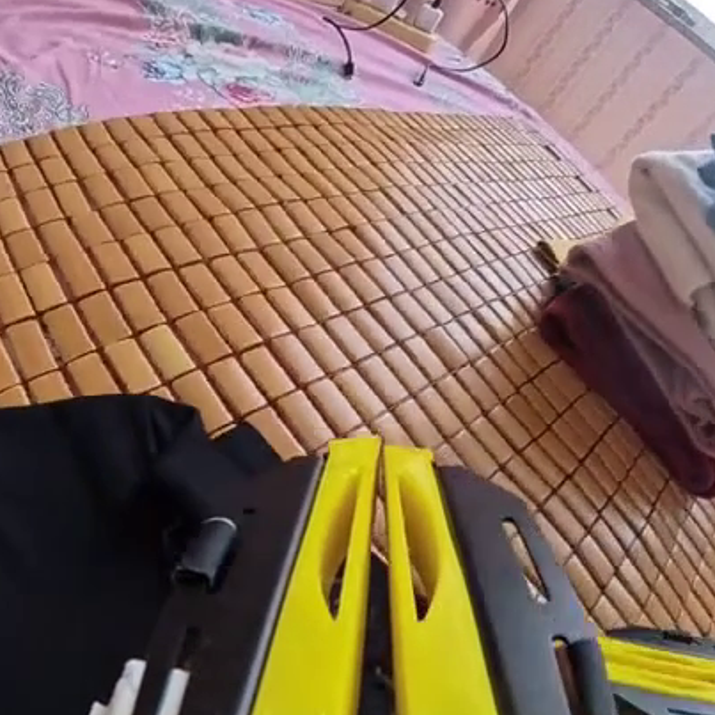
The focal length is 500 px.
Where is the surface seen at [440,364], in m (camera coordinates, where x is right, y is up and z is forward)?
(0.061, -0.005, 0.363)

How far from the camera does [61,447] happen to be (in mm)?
217

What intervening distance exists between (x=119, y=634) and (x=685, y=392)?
42.6cm

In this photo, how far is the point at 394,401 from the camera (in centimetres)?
32.5

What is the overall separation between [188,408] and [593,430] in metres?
0.32

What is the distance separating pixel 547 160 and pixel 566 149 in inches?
4.80

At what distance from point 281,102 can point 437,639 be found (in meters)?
0.56

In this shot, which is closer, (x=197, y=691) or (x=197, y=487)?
(x=197, y=691)

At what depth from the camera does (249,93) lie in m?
0.51

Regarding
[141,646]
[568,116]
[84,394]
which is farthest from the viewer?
[568,116]

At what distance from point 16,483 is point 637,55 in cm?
149.9

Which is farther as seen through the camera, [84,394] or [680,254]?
[680,254]

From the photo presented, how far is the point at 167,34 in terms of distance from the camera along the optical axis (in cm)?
53.4

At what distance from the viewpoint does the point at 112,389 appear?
0.26 metres

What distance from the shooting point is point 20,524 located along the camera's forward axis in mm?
190

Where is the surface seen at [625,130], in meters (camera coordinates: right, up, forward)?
(0.669, 0.608, 1.121)

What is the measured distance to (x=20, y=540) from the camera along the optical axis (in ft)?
0.61

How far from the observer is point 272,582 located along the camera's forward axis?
0.08 metres

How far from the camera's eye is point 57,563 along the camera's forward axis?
0.618ft

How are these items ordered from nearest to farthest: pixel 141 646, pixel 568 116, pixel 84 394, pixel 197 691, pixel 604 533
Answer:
pixel 197 691 < pixel 141 646 < pixel 84 394 < pixel 604 533 < pixel 568 116

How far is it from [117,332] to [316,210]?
206 millimetres

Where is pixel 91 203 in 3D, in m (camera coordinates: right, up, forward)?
(-0.190, 0.115, 0.328)

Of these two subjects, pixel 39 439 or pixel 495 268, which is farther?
pixel 495 268
